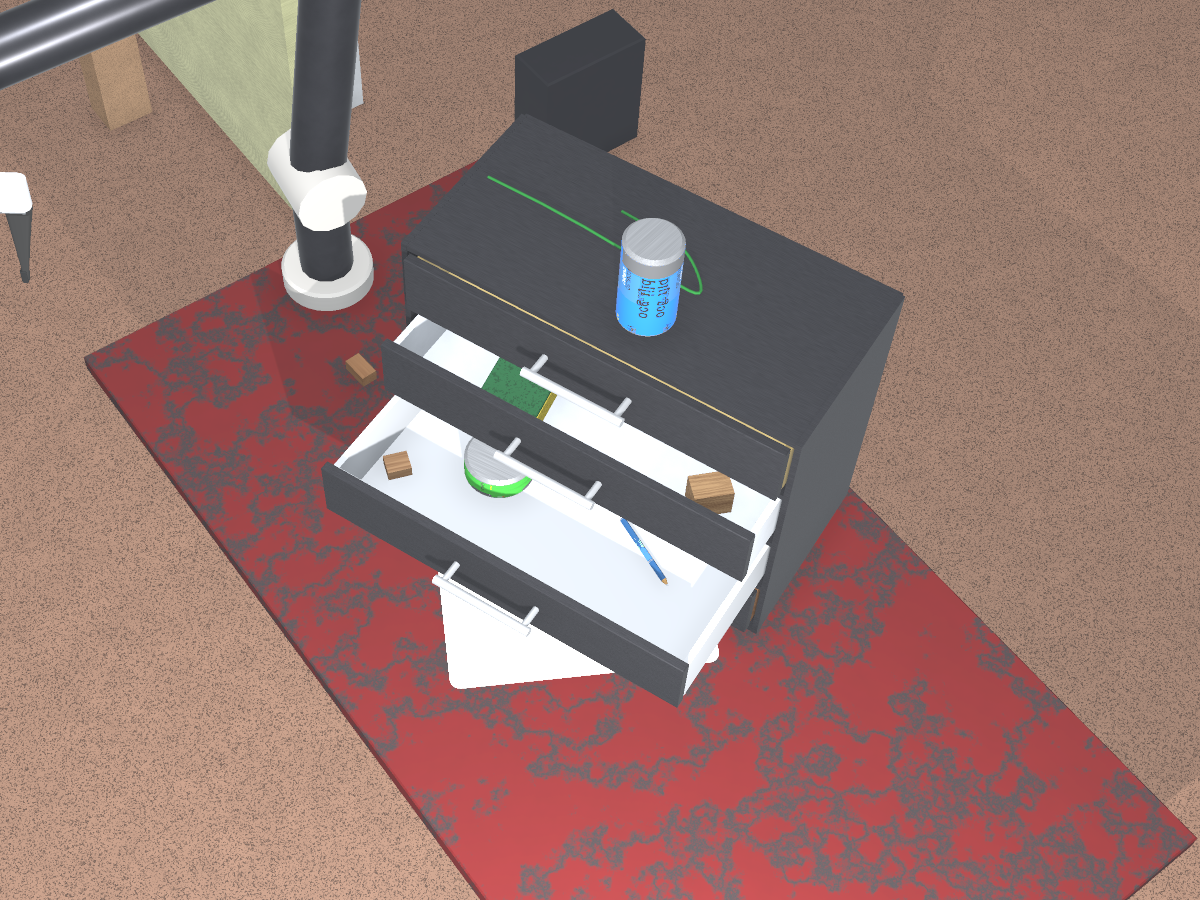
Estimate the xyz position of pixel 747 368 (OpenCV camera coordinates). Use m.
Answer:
(0.157, -0.087, 1.851)

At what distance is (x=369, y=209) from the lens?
374.7cm

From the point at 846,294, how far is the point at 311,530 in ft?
2.40

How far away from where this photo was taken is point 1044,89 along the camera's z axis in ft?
13.34

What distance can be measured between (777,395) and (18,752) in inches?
68.95

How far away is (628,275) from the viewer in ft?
5.91

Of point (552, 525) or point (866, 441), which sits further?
point (866, 441)

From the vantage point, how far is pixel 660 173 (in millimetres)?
3850

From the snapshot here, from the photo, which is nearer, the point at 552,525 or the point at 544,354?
the point at 544,354

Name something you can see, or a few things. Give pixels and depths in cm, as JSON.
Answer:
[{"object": "can", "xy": [650, 276], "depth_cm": 178.5}]

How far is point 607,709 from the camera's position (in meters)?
2.05

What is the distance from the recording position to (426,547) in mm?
1991

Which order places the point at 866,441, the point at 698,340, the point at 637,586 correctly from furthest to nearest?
the point at 866,441 → the point at 637,586 → the point at 698,340

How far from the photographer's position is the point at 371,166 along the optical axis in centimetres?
382.0

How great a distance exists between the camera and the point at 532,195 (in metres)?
1.98

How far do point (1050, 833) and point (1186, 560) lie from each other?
4.895 ft

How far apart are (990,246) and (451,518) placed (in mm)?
2058

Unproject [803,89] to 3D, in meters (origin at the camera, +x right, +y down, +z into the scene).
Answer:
(0.470, -0.833, 4.026)
